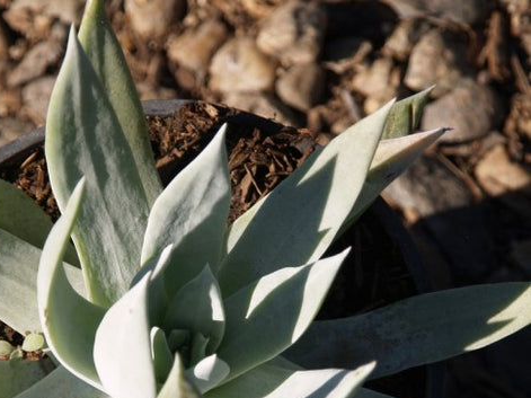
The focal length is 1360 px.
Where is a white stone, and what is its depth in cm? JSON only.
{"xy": [241, 68], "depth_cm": 52.7}
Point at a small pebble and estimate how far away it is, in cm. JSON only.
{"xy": [465, 112], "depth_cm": 52.6}
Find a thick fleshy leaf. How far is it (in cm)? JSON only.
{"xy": [104, 175], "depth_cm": 37.5}
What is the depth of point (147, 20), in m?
0.53
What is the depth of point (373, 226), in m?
0.43
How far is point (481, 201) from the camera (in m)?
0.53
